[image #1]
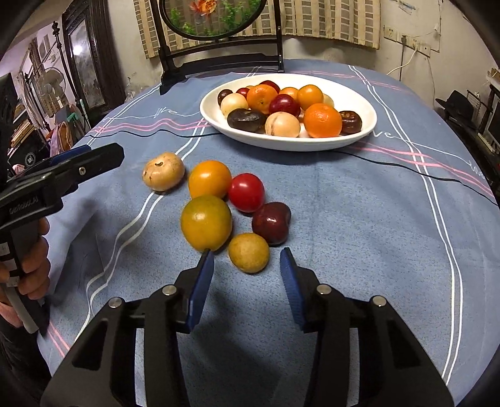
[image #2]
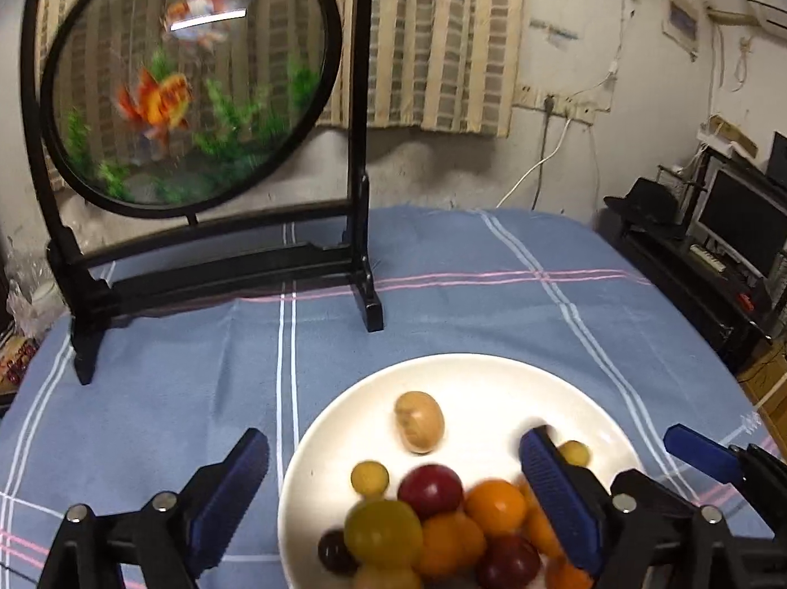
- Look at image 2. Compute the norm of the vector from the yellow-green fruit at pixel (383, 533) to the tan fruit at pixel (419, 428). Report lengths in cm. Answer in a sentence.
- The direct distance between the yellow-green fruit at pixel (383, 533) and the tan fruit at pixel (419, 428) works out to 8.7 centimetres.
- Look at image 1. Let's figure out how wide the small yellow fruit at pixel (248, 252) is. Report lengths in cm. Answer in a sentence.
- The estimated width of the small yellow fruit at pixel (248, 252) is 2.9 centimetres.
